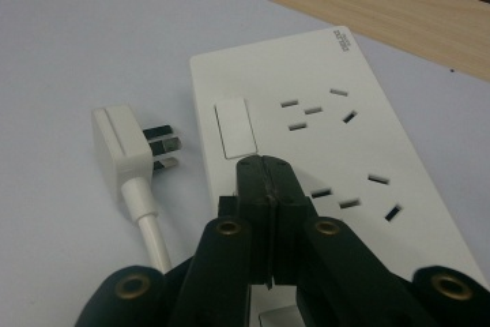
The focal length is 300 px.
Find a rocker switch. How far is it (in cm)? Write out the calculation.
Location: (236, 127)
Endpoints: (219, 131), (250, 124)
Size in pixels = √((250 − 219)² + (131 − 124)²) = 32 px
Real size ≈ 1.4 cm
Distance from the camera = focal length × real size ÷ size in pixels = 300 × 1.4 ÷ 32 = 13.1 cm
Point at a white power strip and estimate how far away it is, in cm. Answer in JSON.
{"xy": [327, 157], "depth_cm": 12.2}
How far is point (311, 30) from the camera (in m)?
0.189
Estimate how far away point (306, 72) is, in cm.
14.2
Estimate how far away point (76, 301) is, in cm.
12.5
